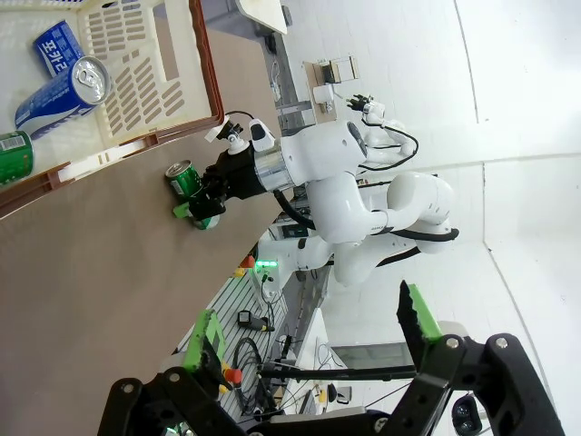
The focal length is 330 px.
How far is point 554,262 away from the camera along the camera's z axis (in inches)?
139.67

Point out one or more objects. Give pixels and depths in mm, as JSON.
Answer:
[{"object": "Shopping basket", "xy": [203, 83], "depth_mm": 348}, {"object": "blue can", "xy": [62, 90], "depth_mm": 242}]

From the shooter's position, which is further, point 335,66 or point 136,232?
point 335,66

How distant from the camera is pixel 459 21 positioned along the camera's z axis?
130.04 inches

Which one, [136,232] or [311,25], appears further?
[311,25]

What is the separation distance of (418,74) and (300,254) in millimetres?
3784

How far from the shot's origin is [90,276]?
38.2 centimetres

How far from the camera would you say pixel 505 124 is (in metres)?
3.760

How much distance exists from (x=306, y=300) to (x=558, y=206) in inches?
166.49

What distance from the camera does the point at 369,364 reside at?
126.6 centimetres

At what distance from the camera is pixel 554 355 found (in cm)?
237.6

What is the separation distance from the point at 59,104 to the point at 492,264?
16.232 feet

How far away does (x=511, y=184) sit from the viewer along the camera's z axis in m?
4.107

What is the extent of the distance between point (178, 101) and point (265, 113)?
720 mm

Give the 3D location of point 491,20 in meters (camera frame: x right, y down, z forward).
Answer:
(2.619, -2.649, 3.146)

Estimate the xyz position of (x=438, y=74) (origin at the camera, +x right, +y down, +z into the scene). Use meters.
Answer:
(1.931, -1.950, 3.743)

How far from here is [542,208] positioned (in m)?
4.082

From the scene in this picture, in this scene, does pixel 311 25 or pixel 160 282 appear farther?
pixel 311 25
